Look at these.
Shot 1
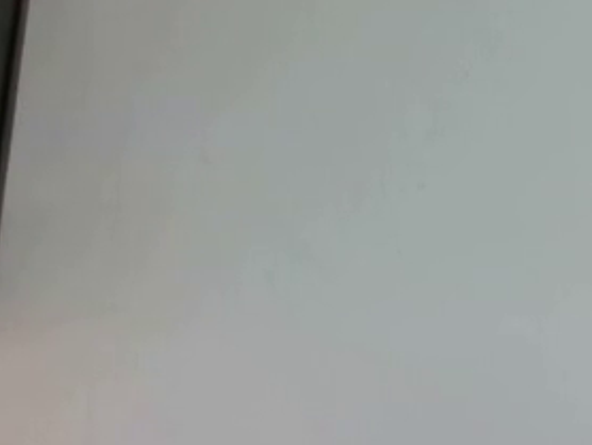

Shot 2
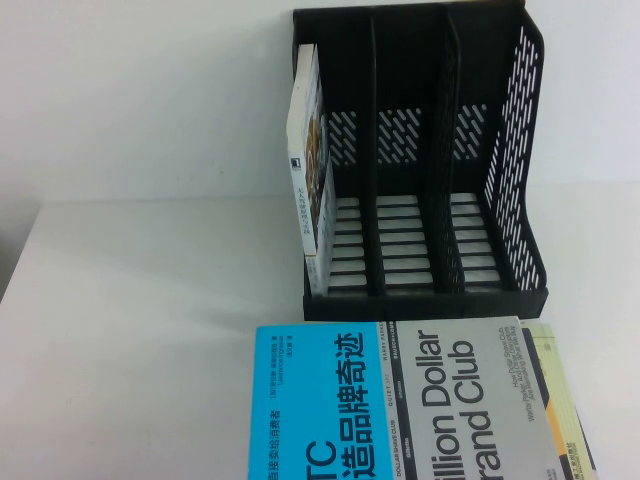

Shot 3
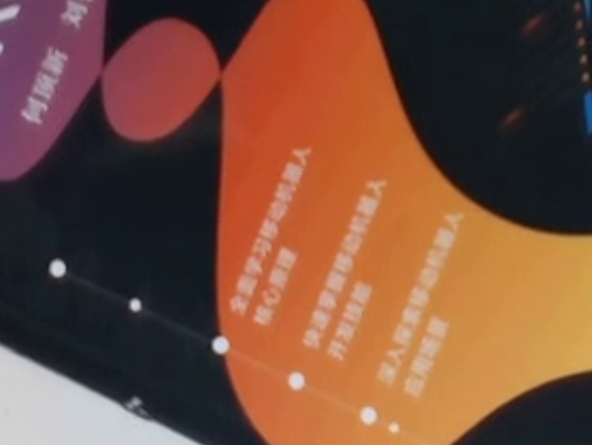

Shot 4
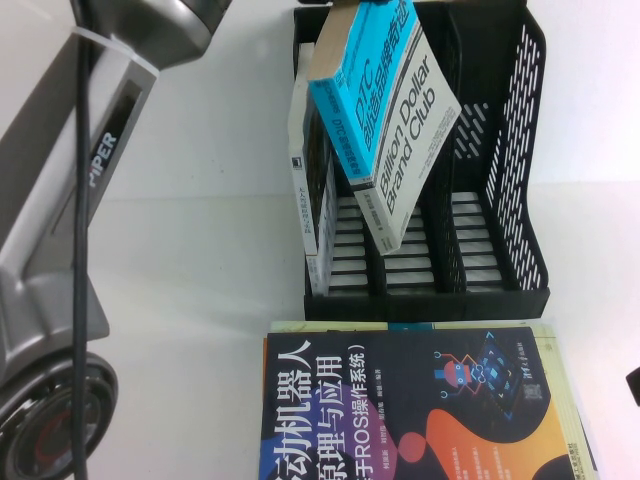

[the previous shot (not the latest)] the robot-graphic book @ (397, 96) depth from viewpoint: 240 mm
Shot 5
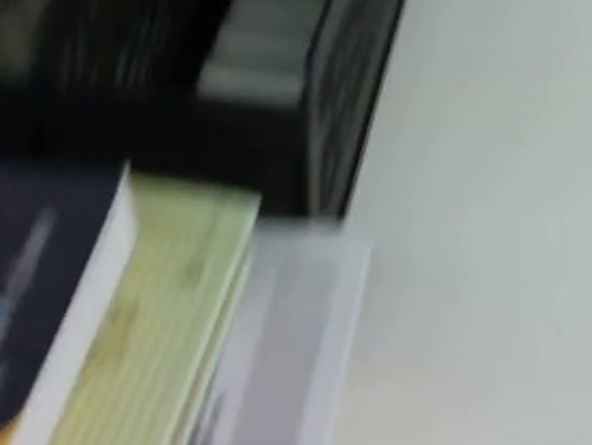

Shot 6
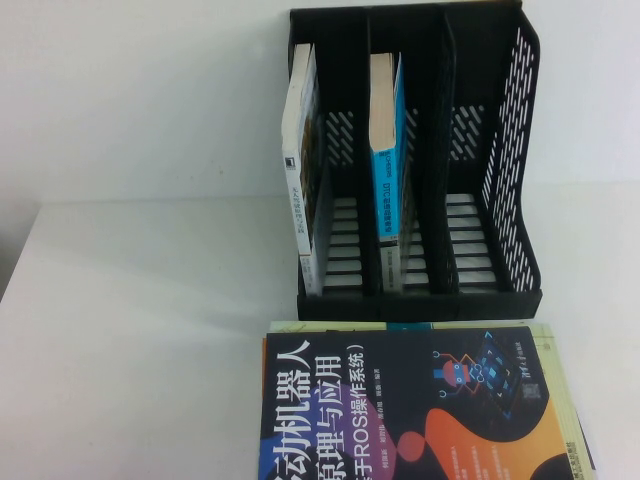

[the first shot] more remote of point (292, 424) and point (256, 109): point (256, 109)
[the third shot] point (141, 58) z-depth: 258 mm
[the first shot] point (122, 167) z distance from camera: 421 mm
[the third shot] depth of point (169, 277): 254 mm
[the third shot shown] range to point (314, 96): 245 mm
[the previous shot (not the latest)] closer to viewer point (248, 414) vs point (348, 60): point (248, 414)
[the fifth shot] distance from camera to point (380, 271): 467 mm
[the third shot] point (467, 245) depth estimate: 234 mm
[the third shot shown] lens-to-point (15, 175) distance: 267 mm
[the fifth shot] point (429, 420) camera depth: 420 mm
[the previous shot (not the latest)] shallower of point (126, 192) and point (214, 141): point (126, 192)
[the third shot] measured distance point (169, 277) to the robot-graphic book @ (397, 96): 57 mm
